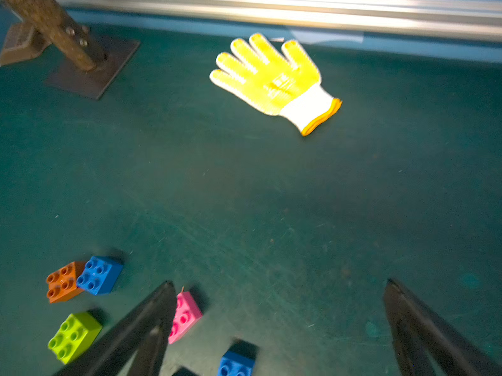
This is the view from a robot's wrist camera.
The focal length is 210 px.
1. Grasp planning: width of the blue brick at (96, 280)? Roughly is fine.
~4 cm.
